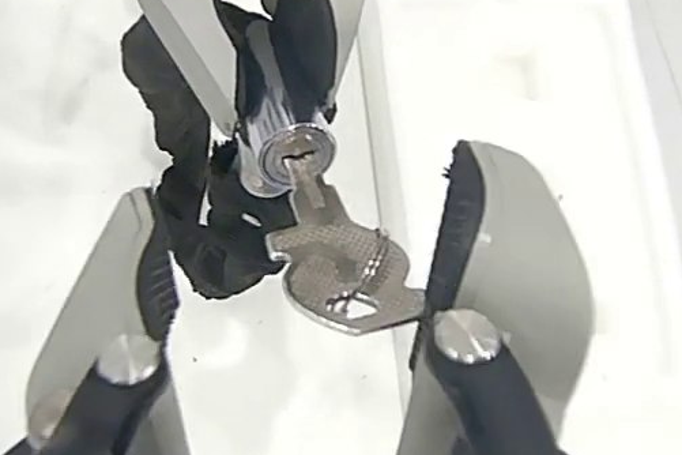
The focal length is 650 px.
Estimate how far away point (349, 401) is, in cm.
43.0
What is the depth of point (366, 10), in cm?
45.6
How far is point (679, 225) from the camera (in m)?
1.226
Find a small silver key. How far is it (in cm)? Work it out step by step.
Position in the image: (345, 273)
Opposite edges: (302, 309), (372, 229)
Size in the image = √((372 − 302)² + (309 − 229)²) = 106 px
True size ≈ 2.5 cm
Distance = focal length × true size / size in the image = 650 × 2.5 / 106 = 15.3 cm
